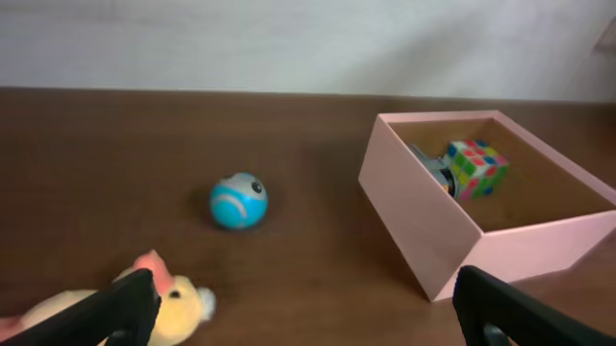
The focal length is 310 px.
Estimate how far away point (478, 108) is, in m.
0.673
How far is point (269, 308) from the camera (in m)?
0.276
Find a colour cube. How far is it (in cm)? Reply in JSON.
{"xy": [477, 163], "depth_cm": 39.3}
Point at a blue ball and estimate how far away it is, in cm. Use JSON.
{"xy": [238, 197], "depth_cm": 30.2}
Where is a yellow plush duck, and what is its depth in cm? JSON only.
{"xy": [187, 301], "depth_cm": 22.8}
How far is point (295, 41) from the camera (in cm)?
56.2
